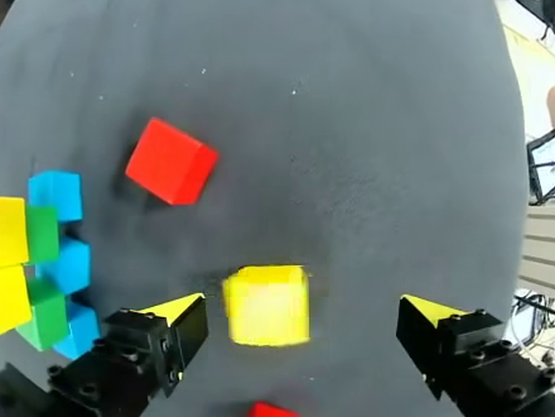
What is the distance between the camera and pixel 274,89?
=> About 13.7 cm.
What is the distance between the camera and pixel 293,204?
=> About 13.7 cm.
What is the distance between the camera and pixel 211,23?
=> About 13.8 cm.
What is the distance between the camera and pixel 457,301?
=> About 13.2 cm.
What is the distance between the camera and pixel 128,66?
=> About 14.1 cm.
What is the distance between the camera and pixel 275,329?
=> About 10.8 cm.
